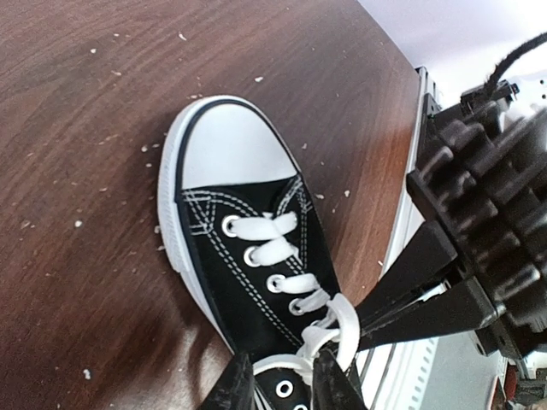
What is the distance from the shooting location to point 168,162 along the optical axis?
0.125 metres

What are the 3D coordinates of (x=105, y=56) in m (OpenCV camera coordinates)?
(-0.109, -0.098, 0.138)

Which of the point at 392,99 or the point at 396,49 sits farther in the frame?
the point at 396,49

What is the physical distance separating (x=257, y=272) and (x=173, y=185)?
54 mm

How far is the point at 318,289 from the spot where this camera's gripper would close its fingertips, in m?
0.047

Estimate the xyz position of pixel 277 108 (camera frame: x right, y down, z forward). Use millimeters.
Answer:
(-3, -82, 212)

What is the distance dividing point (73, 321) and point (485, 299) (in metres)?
0.173

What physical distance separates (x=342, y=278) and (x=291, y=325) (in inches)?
3.46

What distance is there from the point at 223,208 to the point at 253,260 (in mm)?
26

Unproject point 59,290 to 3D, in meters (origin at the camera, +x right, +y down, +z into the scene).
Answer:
(-0.103, 0.036, 0.103)

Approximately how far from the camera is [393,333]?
104 millimetres

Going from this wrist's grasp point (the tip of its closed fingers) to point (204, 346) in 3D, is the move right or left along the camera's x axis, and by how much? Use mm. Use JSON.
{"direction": "left", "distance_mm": 42}

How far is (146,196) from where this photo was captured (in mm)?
140

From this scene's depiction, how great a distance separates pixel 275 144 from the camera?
15.5cm

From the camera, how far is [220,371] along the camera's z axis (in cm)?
13.9

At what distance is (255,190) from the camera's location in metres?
0.135

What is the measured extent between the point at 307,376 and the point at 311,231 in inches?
3.12

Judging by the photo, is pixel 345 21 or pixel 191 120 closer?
pixel 191 120

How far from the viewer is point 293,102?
22.5 cm

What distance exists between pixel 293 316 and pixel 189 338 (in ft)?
0.184

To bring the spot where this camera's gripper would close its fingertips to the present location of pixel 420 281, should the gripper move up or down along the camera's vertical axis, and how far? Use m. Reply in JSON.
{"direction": "up", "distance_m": 0.026}

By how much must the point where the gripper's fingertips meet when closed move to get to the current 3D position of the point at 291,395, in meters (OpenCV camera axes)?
(0.004, 0.035, 0.028)

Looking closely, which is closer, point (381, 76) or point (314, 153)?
point (314, 153)

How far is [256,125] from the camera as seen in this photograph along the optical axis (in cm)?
14.6

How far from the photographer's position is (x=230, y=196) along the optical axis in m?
0.124

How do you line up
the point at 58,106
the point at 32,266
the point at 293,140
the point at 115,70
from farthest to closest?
the point at 293,140 → the point at 115,70 → the point at 58,106 → the point at 32,266

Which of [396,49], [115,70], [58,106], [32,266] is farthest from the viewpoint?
[396,49]
